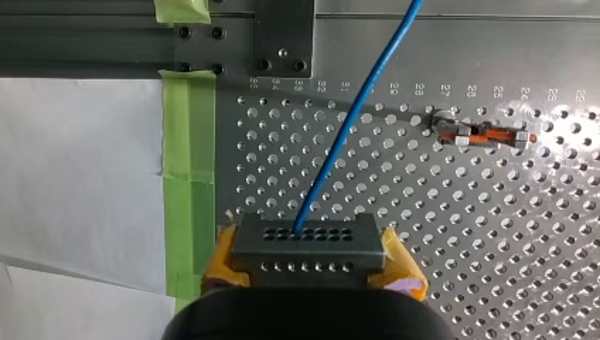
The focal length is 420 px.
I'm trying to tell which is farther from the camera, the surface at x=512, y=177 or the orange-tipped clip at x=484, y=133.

The surface at x=512, y=177.

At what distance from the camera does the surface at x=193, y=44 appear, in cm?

37.2 centimetres.

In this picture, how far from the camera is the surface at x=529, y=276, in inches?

14.1 inches.

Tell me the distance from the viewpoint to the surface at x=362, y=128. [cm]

36.0 centimetres.

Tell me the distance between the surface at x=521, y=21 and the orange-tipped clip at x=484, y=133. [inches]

7.2 inches.

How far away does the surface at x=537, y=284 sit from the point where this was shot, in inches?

14.2 inches.

